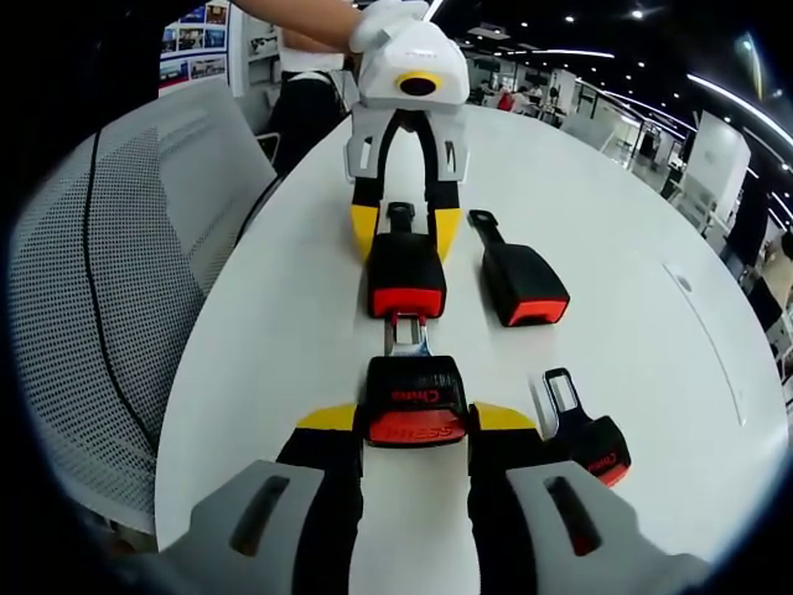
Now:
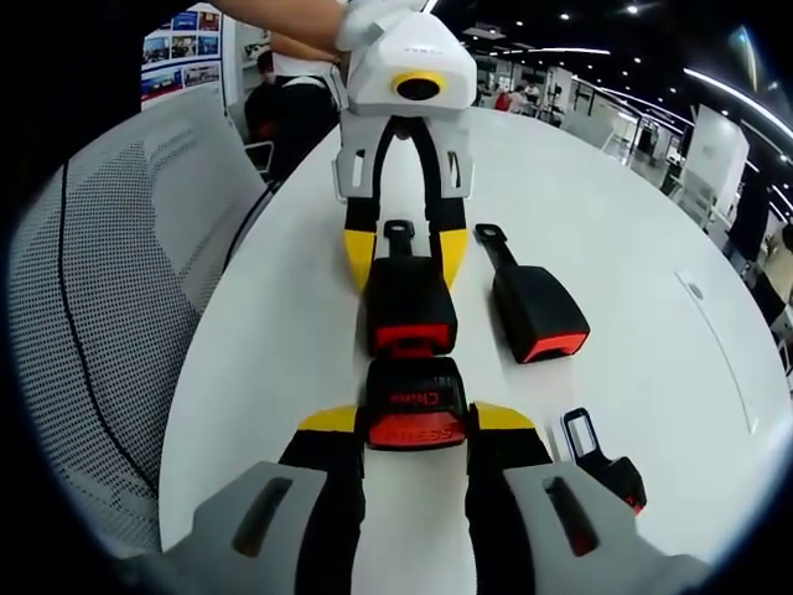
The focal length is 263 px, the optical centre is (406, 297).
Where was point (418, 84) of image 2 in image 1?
[417, 83]
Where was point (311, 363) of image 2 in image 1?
[315, 321]
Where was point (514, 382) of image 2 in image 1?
[500, 344]
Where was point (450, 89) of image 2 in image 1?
[445, 87]
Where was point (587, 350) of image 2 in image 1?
[569, 320]
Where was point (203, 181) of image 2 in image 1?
[219, 164]
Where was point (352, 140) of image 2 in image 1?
[361, 129]
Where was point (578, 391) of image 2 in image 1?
[559, 354]
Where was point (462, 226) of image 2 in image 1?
[456, 206]
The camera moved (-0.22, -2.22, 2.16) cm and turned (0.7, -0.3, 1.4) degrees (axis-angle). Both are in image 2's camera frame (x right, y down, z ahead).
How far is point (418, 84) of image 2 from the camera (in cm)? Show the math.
In image 1: (417, 83)
Lens distortion: too large to triangulate
Depth by eye ≈ 10.2 cm
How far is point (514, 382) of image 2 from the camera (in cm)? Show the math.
In image 1: (500, 344)
Lens distortion: too large to triangulate
Depth by eye ≈ 15.5 cm
